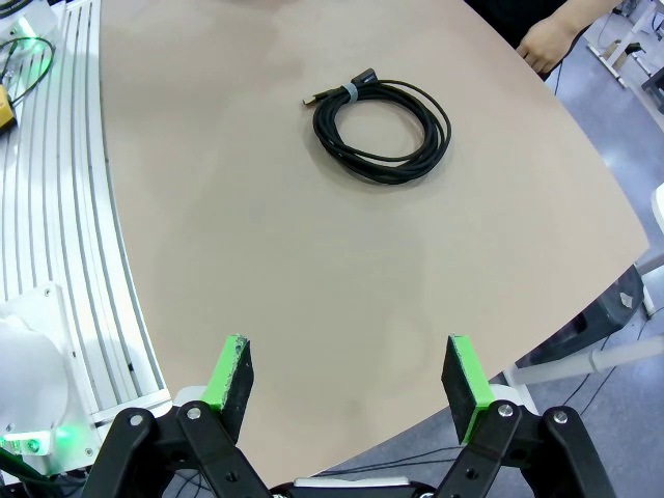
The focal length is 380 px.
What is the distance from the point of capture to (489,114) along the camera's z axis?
0.42m

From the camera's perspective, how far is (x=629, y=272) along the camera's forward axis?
94.6 centimetres

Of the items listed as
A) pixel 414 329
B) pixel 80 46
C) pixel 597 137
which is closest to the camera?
pixel 414 329

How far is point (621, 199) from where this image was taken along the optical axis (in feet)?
1.36

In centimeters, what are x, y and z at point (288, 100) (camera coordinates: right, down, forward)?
(-4.8, -16.9, 38.4)

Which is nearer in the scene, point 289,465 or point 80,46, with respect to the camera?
point 289,465

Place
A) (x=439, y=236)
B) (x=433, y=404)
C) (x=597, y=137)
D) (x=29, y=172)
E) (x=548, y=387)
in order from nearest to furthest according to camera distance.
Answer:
1. (x=433, y=404)
2. (x=439, y=236)
3. (x=29, y=172)
4. (x=548, y=387)
5. (x=597, y=137)

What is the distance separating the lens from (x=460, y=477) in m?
0.07

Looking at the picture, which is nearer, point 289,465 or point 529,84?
point 289,465

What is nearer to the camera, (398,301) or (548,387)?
(398,301)

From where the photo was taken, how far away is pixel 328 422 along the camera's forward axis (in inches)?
10.67

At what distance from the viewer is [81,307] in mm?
407

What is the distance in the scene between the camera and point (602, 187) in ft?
1.36

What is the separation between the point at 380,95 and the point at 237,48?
0.625ft

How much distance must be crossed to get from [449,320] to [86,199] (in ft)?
1.65

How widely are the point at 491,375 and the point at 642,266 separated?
167.7 cm

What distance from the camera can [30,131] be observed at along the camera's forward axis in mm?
493

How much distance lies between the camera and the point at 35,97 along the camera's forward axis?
20.56 inches

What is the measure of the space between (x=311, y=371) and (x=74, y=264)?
372 mm

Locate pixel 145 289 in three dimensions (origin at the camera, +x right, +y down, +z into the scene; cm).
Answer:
(-15.7, 2.9, 28.8)

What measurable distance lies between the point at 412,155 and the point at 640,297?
1107 mm

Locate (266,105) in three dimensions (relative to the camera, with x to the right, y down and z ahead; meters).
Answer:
(-0.072, -0.160, 0.377)

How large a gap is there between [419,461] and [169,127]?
1.17m
